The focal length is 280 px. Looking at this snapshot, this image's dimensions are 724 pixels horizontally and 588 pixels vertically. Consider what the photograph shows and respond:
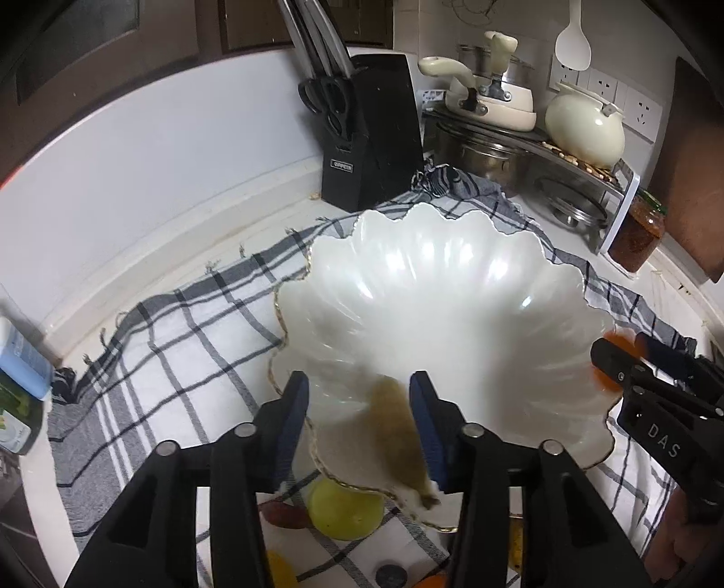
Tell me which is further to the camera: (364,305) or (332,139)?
(332,139)

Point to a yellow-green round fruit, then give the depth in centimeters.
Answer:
(346, 509), 12.8 centimeters

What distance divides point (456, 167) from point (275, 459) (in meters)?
0.507

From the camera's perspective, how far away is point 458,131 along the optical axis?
0.390 meters

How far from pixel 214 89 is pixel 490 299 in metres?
0.407

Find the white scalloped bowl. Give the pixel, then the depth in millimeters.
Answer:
[453,281], 280 millimeters

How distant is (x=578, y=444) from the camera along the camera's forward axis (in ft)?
0.438

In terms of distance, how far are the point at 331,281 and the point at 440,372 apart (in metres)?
0.122

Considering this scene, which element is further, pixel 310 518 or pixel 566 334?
pixel 566 334

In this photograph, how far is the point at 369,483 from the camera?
12.3cm

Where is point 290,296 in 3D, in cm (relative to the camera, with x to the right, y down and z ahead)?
(-5.0, -0.8, 19.8)

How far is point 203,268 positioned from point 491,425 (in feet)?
1.184

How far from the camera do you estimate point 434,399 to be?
93 millimetres

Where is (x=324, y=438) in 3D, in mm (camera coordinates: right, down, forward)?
(-19, 73, 142)

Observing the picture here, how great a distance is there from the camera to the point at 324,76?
24.2 centimetres

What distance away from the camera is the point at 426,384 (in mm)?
102

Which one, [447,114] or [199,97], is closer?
[199,97]

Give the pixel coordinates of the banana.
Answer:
[401, 434]

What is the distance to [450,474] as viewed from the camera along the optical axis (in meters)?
0.066

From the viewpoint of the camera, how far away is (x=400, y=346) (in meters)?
0.240
